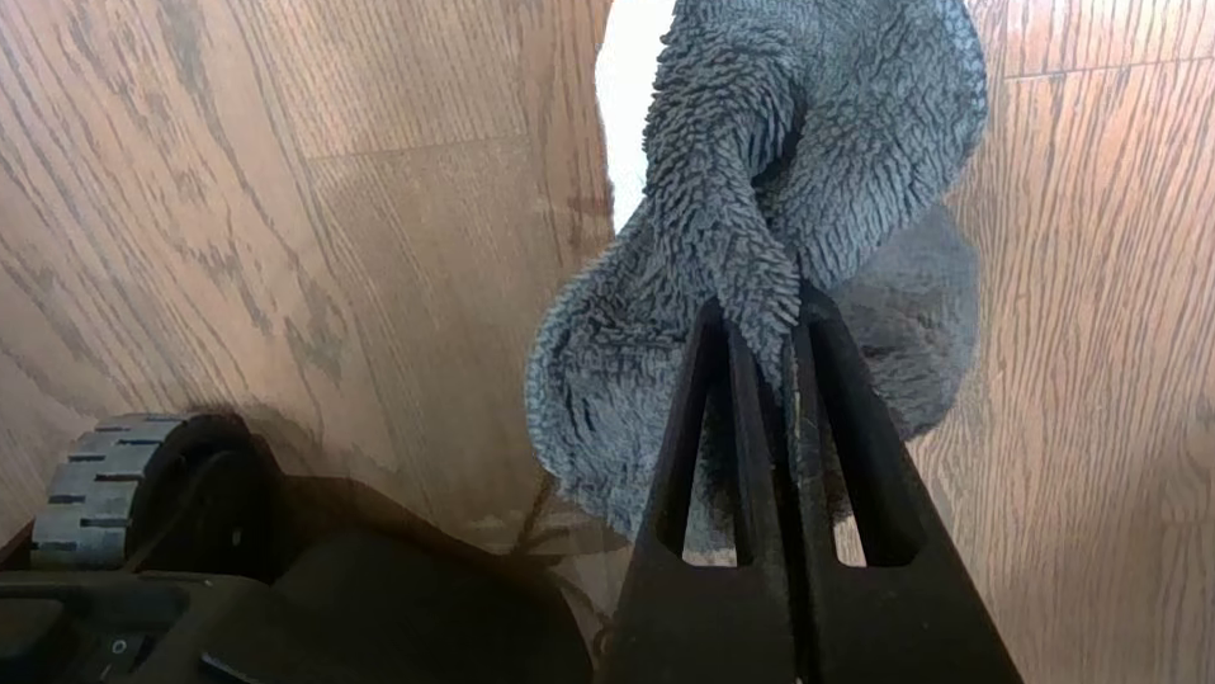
The wheel appears at a camera distance of 421 millimetres.
From the image, the width of the wheel is estimated at 68 millimetres.
